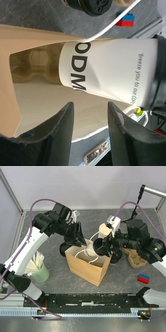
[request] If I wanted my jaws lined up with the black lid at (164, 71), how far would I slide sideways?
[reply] right by 6.9 cm
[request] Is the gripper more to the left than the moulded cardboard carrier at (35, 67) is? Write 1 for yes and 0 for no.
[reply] 0
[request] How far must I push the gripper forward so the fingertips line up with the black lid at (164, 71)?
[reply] 1.7 cm
